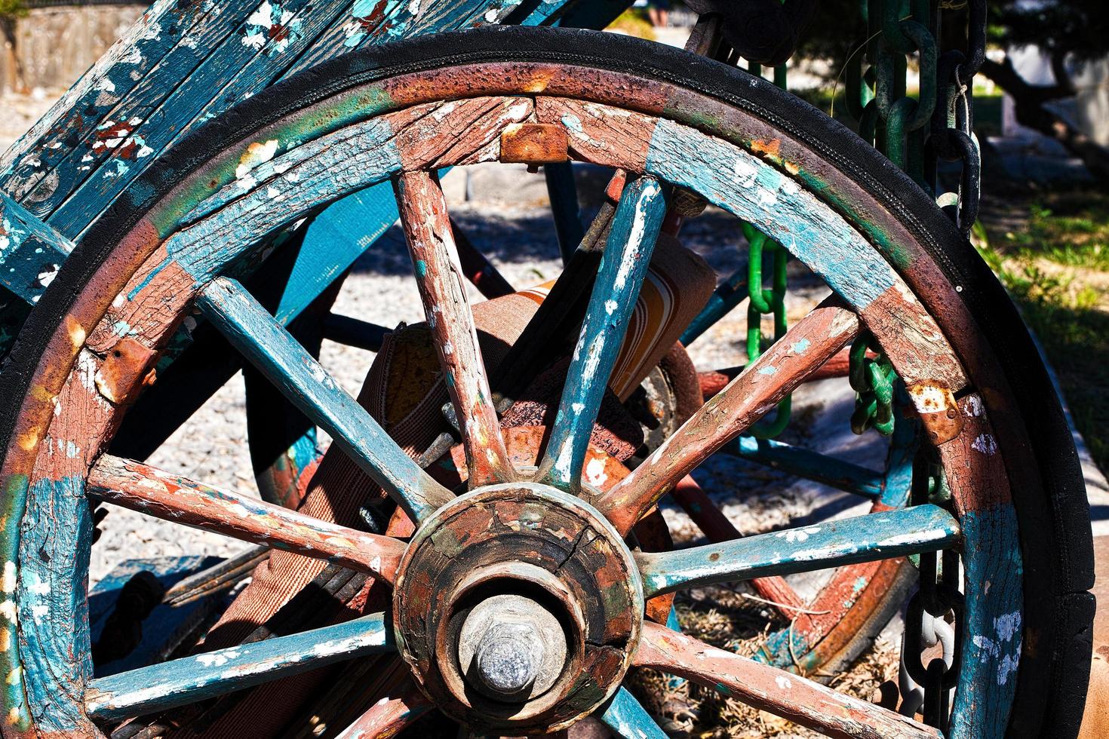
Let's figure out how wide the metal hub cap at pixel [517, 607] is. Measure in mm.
188 millimetres
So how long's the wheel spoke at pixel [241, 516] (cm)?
24.7 centimetres
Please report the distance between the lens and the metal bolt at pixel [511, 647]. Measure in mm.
1132 millimetres
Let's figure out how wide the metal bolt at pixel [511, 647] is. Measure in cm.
8.0 centimetres
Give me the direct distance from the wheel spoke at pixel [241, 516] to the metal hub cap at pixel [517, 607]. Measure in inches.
8.9 inches
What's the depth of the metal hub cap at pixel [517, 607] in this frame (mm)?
1166 millimetres
